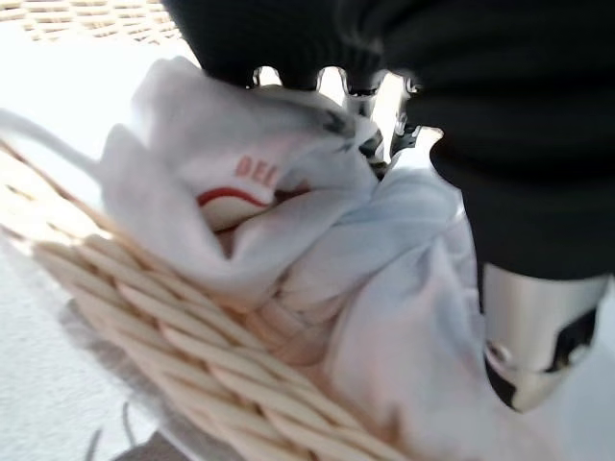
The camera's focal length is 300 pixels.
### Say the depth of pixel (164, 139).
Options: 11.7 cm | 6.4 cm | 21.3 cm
11.7 cm

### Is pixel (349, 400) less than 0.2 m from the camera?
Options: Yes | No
Yes

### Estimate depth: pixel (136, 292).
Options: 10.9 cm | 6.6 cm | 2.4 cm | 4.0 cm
10.9 cm

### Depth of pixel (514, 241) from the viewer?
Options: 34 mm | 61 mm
61 mm

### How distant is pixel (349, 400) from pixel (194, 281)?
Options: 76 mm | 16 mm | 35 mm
76 mm

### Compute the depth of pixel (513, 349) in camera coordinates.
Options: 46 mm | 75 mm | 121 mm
75 mm

